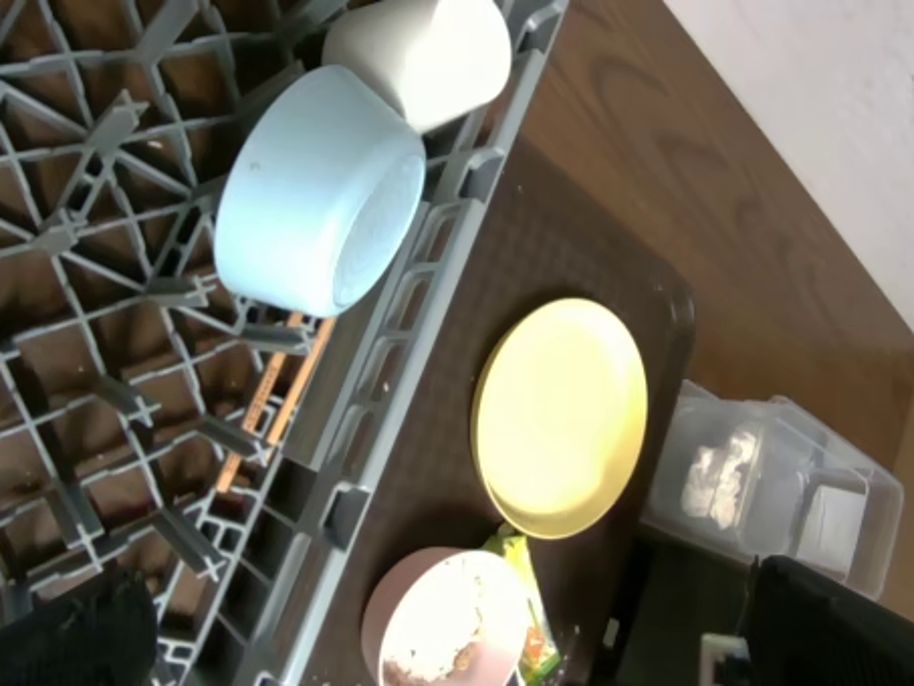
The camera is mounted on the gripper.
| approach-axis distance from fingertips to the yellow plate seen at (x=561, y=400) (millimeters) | 382 |
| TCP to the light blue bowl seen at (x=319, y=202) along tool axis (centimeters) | 19.4 |
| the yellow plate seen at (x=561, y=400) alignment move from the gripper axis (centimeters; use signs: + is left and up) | -9.3, -18.1 |
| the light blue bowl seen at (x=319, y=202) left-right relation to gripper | left |
